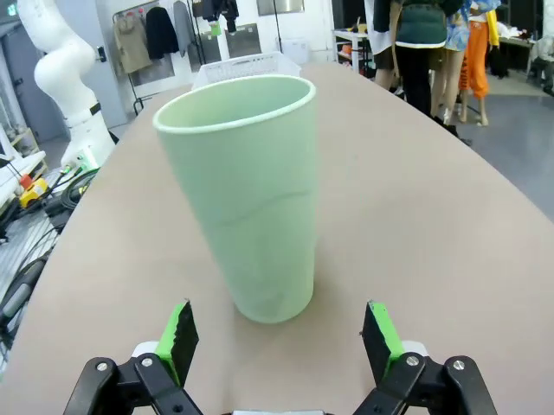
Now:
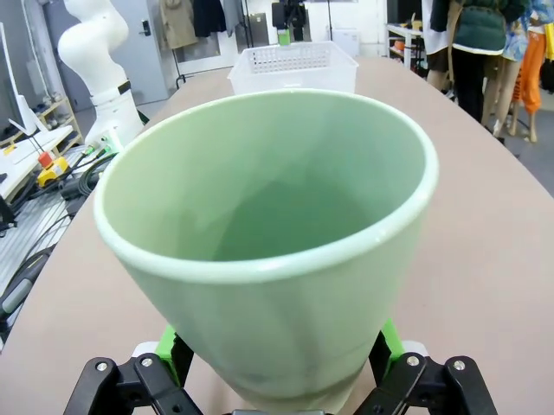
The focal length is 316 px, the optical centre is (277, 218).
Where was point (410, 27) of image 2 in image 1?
[356, 30]
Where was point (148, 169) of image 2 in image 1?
[169, 122]
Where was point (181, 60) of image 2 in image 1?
[137, 83]
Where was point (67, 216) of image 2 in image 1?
[54, 229]
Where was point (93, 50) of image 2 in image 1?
[66, 75]
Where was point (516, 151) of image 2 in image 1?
[468, 136]
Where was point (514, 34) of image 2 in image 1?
[455, 25]
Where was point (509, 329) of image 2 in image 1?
[436, 242]
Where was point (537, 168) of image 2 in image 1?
[490, 149]
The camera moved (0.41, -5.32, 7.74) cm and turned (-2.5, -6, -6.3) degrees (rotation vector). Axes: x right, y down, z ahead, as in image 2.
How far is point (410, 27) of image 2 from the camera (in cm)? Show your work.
Match in image 1: (356, 30)
Lens distortion: too large to triangulate
Depth by eye: about 248.3 cm
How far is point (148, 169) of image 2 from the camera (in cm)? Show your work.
Match in image 1: (169, 122)
Lens distortion: too large to triangulate
Depth by eye: about 9.5 cm
